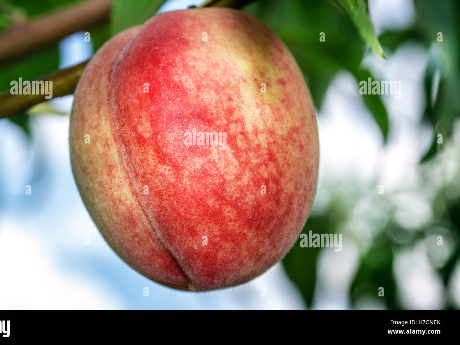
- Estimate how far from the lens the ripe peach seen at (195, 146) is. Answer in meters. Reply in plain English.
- 0.187 meters or so.
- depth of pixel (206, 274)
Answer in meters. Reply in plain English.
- 0.199 meters, roughly.
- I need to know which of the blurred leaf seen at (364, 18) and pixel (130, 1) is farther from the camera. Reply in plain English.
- Pixel (130, 1) is the more distant one.
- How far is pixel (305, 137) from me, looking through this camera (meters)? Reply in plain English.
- The depth is 0.203 meters.
